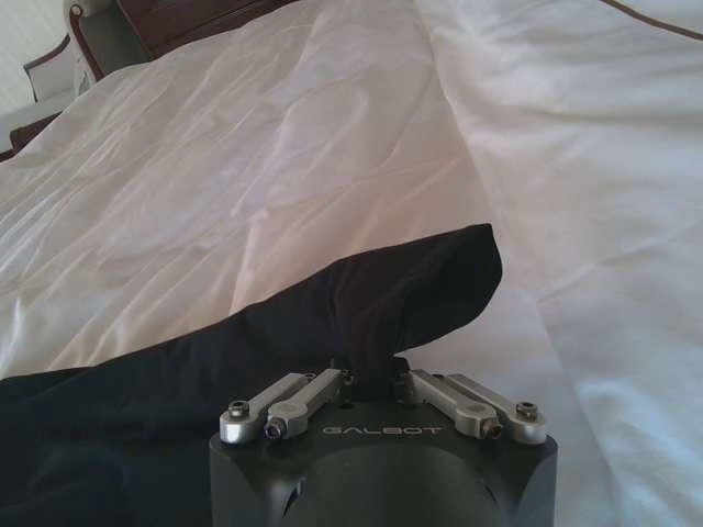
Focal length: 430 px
distance from camera to the spot at pixel (165, 43)? Answer in centimeters.
The spot at pixel (165, 43) has a depth from the camera of 278.8cm.
From the camera's point of view, is the spot at pixel (517, 374) more than 60cm away?
No.
Depth reading at the spot at pixel (651, 383)? Answer in centimeters.
In camera coordinates, the spot at pixel (651, 383) has a depth of 19.1cm.
Compare the spot at pixel (240, 247) with the spot at pixel (681, 23): which one is closer to the camera?
The spot at pixel (240, 247) and the spot at pixel (681, 23) differ in depth, and the closer of them is the spot at pixel (681, 23).
